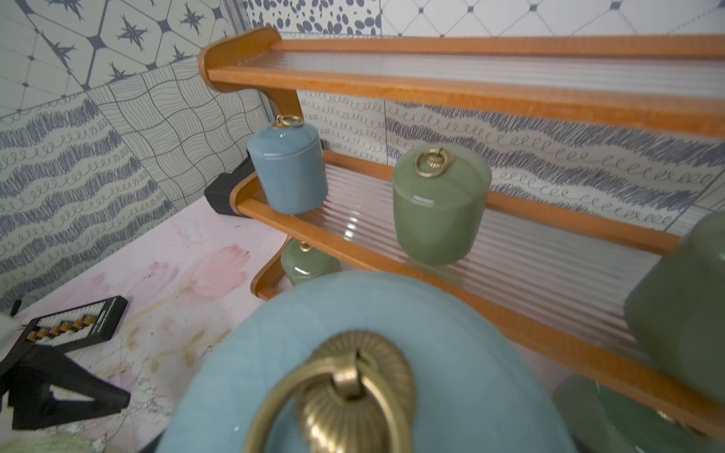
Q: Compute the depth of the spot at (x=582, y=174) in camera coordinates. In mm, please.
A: 327 millimetres.
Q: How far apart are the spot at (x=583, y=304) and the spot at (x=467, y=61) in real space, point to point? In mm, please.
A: 192 millimetres.
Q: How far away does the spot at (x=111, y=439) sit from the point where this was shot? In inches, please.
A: 12.1 inches.
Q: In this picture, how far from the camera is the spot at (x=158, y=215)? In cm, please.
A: 61.1 centimetres.
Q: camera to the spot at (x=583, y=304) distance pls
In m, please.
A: 0.193 metres.
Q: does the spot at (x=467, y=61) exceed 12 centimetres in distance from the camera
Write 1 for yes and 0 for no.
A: 1
